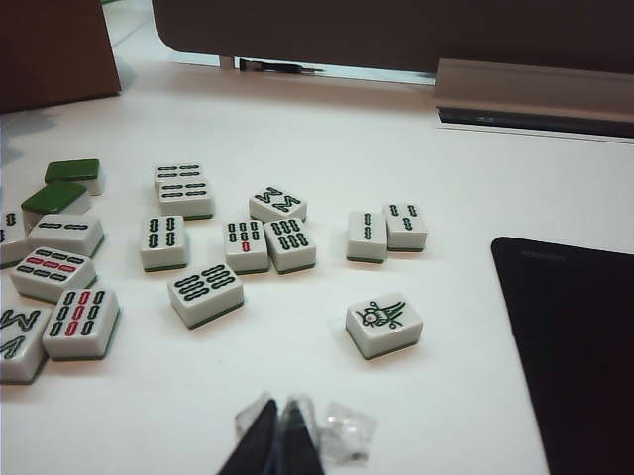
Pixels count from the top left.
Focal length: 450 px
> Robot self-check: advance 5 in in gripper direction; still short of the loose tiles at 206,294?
Yep
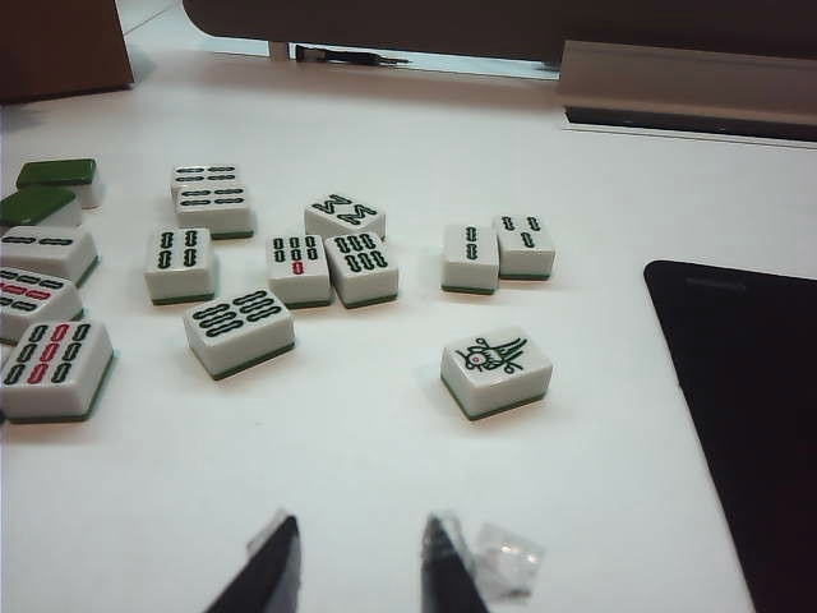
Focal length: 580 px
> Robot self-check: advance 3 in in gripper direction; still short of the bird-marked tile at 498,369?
Yep
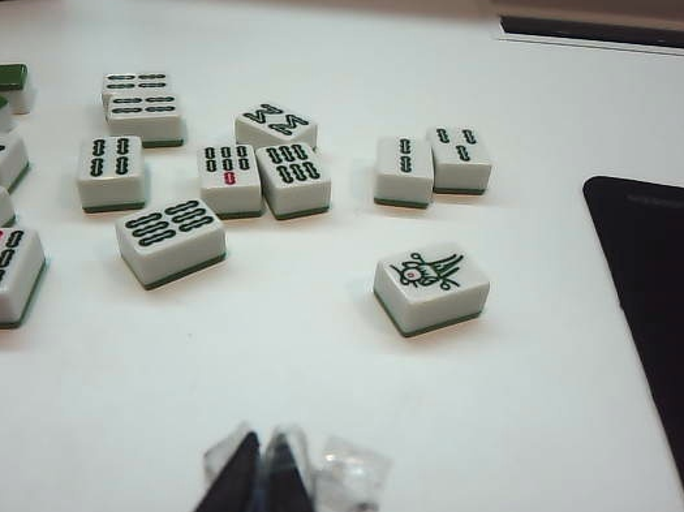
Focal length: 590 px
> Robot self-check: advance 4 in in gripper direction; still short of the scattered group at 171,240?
Yep
